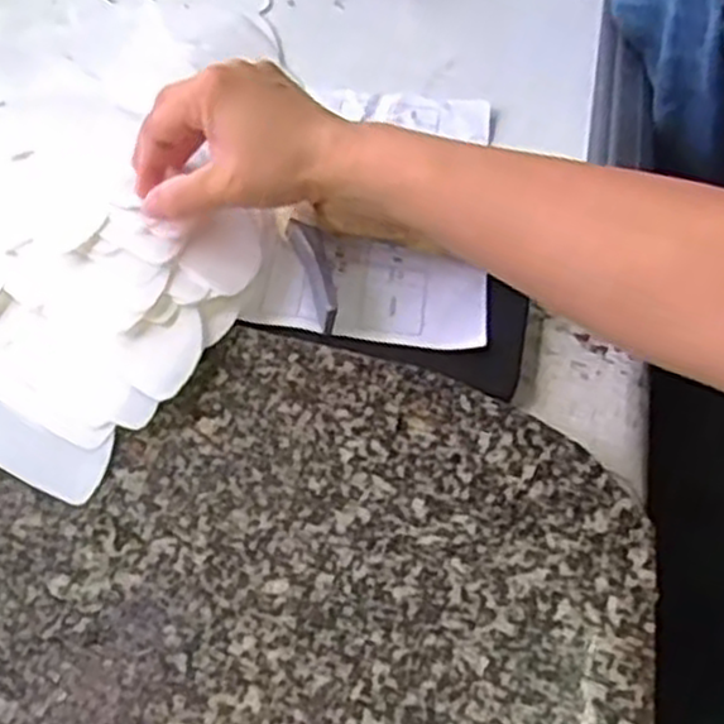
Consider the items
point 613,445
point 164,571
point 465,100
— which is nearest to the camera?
point 164,571

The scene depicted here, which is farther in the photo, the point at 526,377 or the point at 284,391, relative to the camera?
the point at 526,377

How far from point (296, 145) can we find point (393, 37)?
280 mm

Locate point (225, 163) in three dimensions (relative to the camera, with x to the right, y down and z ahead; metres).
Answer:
(-0.062, -0.090, 0.416)

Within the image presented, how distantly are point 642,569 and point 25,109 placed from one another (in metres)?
0.418

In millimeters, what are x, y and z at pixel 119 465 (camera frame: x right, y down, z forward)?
(-105, 45, 397)

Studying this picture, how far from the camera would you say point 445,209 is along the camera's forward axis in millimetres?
409

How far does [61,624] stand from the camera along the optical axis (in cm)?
35.1

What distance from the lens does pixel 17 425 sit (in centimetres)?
39.7

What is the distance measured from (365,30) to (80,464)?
40.7cm

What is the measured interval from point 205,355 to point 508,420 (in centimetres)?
14.3

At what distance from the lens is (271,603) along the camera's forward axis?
0.368m

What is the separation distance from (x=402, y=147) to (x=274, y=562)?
0.622ft

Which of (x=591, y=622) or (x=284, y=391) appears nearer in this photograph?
(x=591, y=622)

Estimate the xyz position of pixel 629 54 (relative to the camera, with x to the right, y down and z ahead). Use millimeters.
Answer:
(192, -222, 688)

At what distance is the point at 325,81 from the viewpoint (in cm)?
60.9

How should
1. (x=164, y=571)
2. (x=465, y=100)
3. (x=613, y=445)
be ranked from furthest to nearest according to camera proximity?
(x=465, y=100) > (x=613, y=445) > (x=164, y=571)

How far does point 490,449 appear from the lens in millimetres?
427

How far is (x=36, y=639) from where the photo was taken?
1.135 feet

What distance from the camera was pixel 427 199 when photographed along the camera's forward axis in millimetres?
410

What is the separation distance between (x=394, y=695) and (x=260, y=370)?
15.9 cm

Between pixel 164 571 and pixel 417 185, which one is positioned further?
pixel 417 185

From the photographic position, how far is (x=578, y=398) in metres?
0.475
